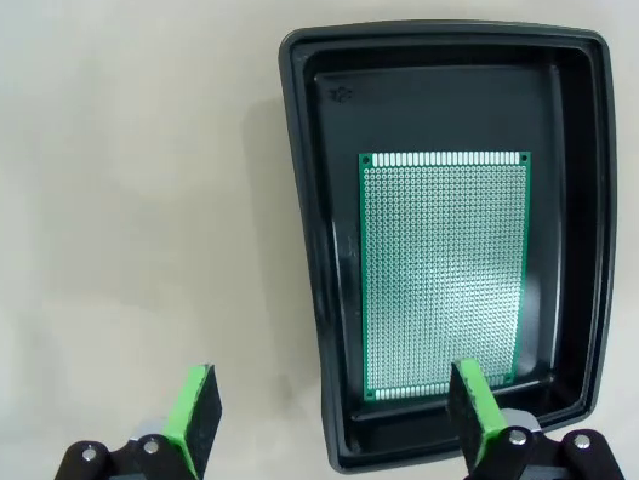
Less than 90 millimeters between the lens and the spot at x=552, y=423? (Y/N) N
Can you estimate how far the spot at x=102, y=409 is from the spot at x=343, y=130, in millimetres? 193 millimeters
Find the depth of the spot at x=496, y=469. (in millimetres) 84 millimeters
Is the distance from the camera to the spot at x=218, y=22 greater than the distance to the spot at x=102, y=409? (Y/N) N
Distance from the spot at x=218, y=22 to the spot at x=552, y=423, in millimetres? 246 millimeters
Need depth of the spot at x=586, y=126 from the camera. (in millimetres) 164 millimeters
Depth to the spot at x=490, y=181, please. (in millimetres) 185 millimeters
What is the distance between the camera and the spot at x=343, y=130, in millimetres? 177 millimeters
